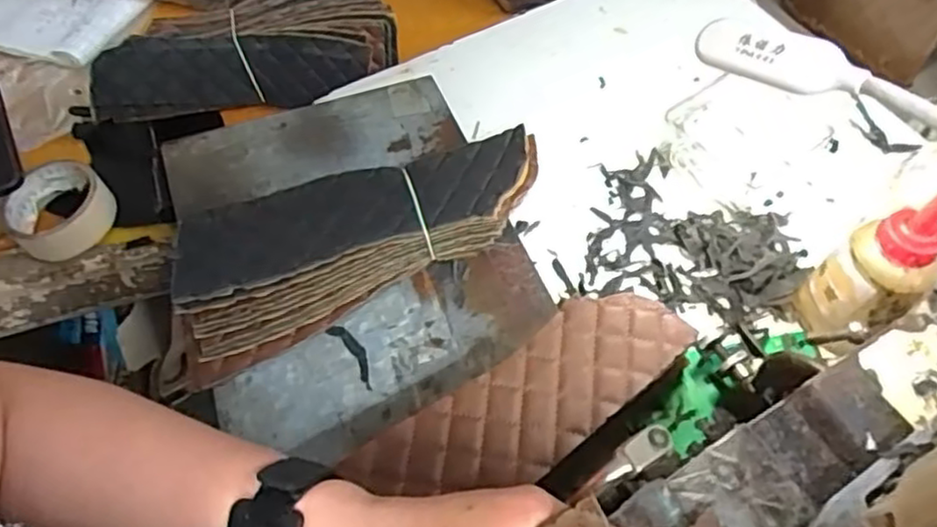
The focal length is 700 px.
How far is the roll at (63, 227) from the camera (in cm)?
64.1
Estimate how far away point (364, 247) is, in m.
0.50
